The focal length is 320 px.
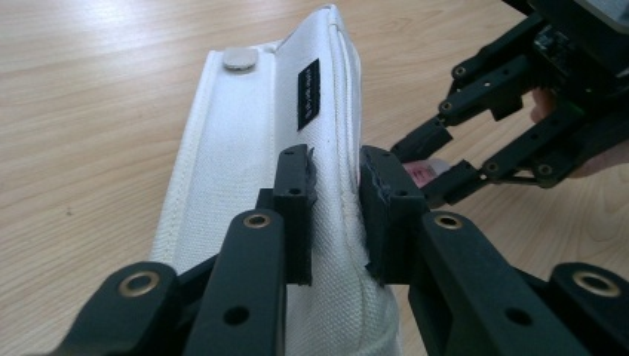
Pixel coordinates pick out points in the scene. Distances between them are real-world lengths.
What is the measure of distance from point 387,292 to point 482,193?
0.191 meters

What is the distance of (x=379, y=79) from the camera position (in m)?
0.307

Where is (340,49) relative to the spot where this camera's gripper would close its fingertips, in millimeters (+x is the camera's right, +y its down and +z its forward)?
(4, -69, 55)

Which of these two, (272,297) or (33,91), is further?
(33,91)

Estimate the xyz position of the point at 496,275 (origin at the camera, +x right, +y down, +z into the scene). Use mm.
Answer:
(33, 18, 58)

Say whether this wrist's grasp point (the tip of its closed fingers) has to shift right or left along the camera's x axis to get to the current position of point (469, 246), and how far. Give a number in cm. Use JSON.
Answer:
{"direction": "right", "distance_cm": 2.2}

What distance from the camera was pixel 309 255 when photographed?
0.092 metres

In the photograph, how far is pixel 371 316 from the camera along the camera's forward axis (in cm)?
8.8

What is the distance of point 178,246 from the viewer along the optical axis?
0.167m

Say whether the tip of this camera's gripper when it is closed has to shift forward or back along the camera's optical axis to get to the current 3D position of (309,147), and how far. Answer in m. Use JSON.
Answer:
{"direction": "forward", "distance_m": 0.025}

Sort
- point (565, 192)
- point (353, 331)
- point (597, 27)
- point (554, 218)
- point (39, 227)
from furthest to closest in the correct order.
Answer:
point (565, 192) → point (554, 218) → point (39, 227) → point (597, 27) → point (353, 331)

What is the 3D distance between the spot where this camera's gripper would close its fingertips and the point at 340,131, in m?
0.027

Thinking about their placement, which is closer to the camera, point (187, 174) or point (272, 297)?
point (272, 297)

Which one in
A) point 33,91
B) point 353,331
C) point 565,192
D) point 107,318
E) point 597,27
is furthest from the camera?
point 565,192

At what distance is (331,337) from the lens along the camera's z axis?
0.292 ft

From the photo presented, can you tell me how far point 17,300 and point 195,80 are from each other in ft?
0.574

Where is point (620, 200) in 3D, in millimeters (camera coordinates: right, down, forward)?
(266, 20, 278)

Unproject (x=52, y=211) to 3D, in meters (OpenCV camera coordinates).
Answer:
(-0.141, 0.018, 0.172)

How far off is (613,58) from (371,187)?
0.130 meters

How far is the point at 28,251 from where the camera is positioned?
15.9 cm

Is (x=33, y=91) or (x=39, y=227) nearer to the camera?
(x=39, y=227)

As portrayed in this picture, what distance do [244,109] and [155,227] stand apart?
0.095 metres

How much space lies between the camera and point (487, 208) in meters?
0.240

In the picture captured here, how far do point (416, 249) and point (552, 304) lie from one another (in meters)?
0.029

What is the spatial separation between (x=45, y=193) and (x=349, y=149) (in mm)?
172

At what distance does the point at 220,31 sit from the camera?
0.978 ft

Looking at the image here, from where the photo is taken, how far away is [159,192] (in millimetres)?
192
